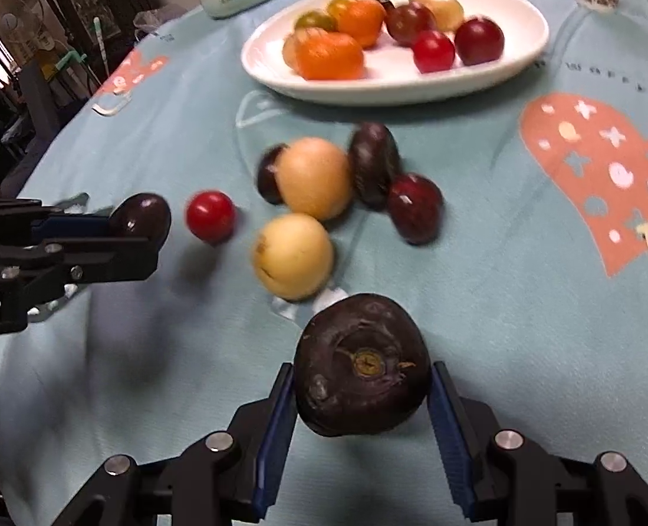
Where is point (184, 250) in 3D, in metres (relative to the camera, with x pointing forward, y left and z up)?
(0.214, 0.087, 0.008)

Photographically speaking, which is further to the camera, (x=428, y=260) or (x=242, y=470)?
(x=428, y=260)

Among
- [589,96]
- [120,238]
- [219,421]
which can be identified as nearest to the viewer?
[120,238]

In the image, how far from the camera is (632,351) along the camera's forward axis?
11.3 cm

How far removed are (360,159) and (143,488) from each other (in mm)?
153

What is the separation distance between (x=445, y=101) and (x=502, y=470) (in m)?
0.221

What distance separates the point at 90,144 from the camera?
34.9cm

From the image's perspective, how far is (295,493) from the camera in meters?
0.130

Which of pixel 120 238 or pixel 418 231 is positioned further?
pixel 418 231

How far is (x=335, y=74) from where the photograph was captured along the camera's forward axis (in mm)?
217

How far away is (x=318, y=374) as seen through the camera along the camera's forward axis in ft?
0.348

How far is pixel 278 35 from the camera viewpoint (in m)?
0.301

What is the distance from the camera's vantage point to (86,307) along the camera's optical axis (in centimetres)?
21.9

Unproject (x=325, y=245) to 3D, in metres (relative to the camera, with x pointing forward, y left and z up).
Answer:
(0.163, 0.000, 0.008)

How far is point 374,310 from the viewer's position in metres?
0.113

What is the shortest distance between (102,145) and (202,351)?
0.304 metres

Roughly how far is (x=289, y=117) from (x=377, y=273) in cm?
14.3
